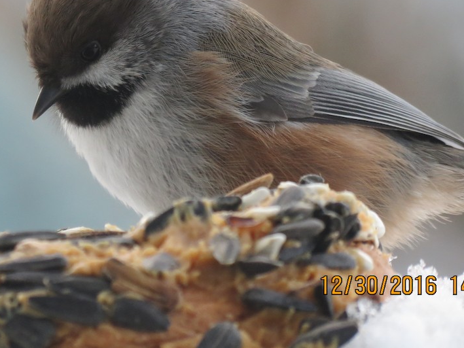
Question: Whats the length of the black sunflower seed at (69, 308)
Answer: 0.5 inches

